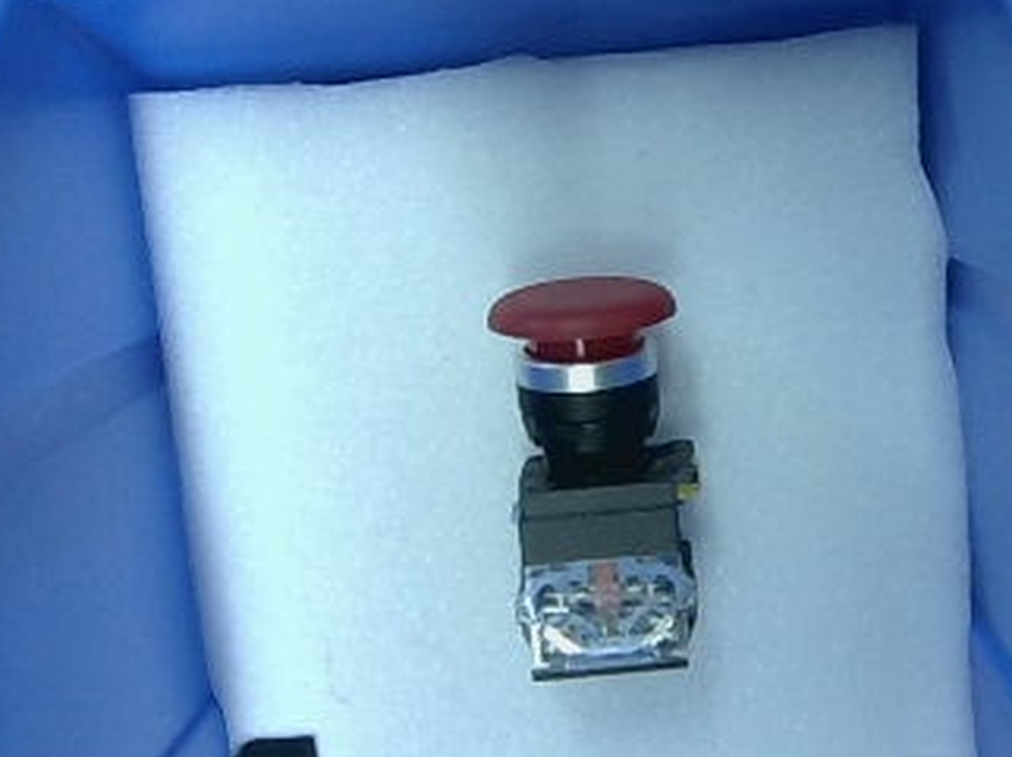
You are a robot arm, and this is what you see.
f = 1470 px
What is the real-world size of the red-capped button at its longest?

It comes to about 0.037 meters.

Find the depth of the red-capped button.

That's 0.300 meters.

